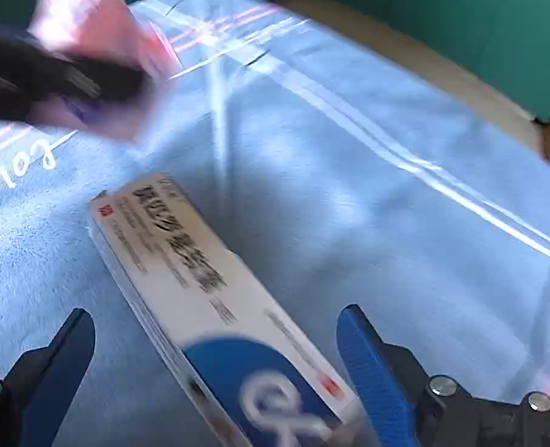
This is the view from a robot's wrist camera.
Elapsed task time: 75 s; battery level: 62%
(1) From the camera, how far is the cloth @ [404, 209]?
Solution: 8.2 inches
(2) Figure out whether the spot at [489, 212] or the spot at [99, 96] is nearer the camera.
Solution: the spot at [99, 96]
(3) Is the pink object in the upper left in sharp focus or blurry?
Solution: Blurry
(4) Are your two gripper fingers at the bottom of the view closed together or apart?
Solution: They are apart, on either side of the lower part of the box.
(5) Range to the spot at [399, 129]?
Solution: 10.0 inches
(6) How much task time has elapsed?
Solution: 75 seconds
(7) From this vantage point, how far off is the spot at [369, 331]?
Solution: 4.1 inches
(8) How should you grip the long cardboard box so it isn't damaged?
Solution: Gently across its narrow sides, without crushing it
